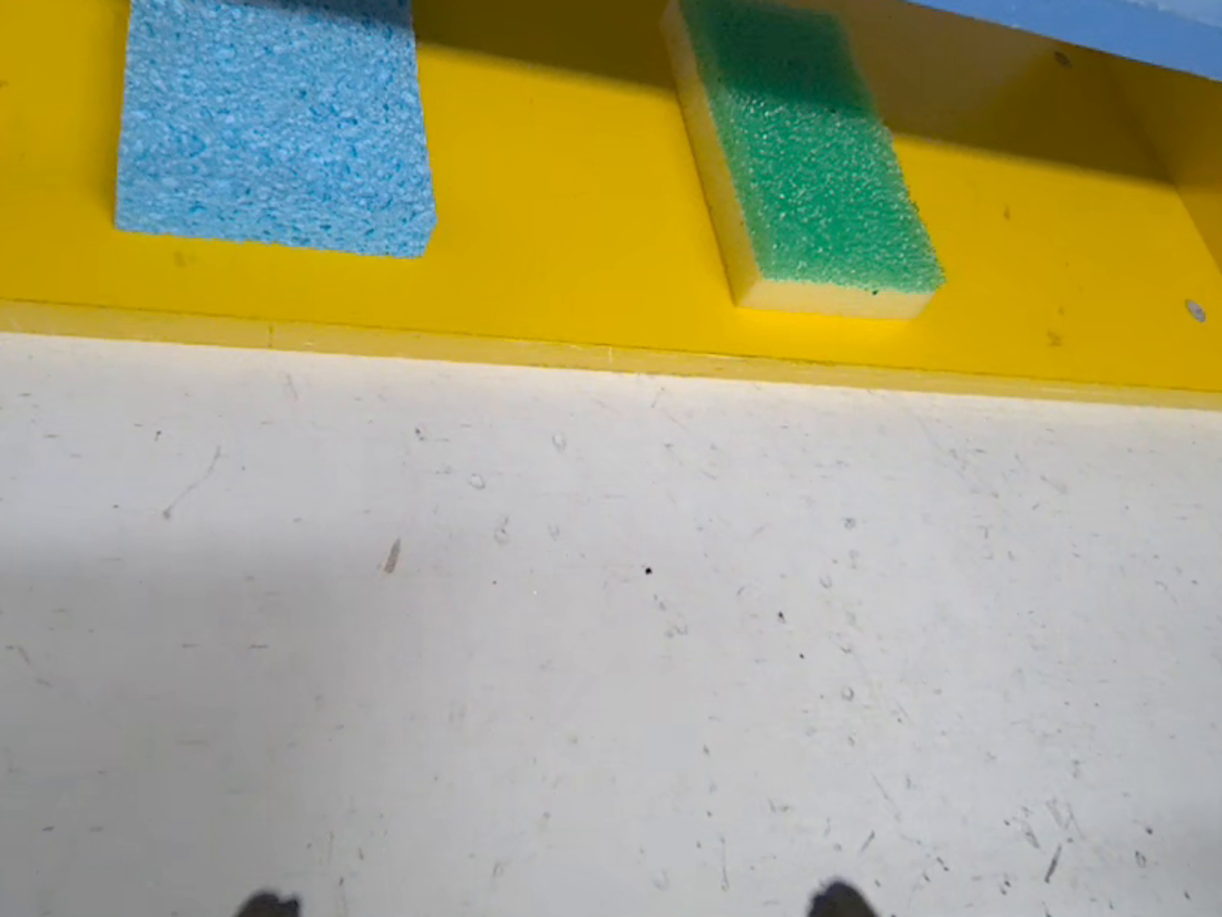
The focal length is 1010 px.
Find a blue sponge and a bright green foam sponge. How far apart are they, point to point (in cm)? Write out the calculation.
Blue sponge: pixel (270, 145), depth: about 25.0 cm
Bright green foam sponge: pixel (814, 219), depth: about 30.5 cm
Gap across the image: about 15.0 cm
Depth gap = 30.5 - 25.0 = 5.5 cm
Total distance = sqrt(gap across the image^2 + depth gap^2) = sqrt(15.0^2 + 5.5^2) = 16.0 cm
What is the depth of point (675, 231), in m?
0.311
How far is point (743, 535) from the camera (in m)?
0.279
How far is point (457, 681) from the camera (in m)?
0.230
